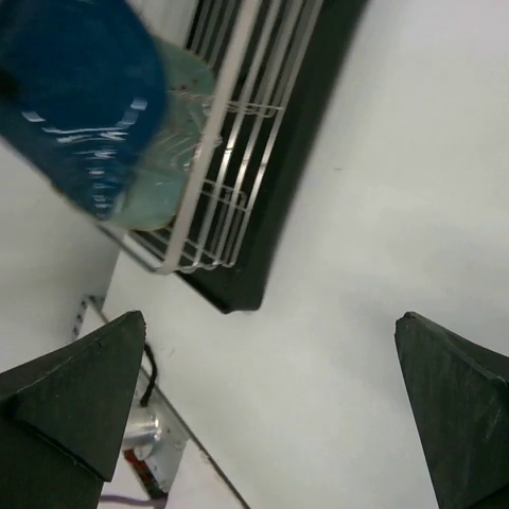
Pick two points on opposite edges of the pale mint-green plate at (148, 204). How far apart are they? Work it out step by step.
Physical size ~ 21.9 cm
Edge pixels: (142, 230), (188, 51)
Size in the image = sqrt((188 - 142)**2 + (230 - 51)**2) = 185 px
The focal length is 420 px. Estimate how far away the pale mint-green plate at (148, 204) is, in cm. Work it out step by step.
Distance = focal length * physical size / size in the image = 420 * 21.9 / 185 = 49.7 cm
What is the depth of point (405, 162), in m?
0.374
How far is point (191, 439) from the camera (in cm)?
52.4
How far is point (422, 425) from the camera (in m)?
0.124
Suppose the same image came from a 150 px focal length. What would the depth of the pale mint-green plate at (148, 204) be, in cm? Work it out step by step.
Distance = focal length * physical size / size in the image = 150 * 21.9 / 185 = 17.8 cm
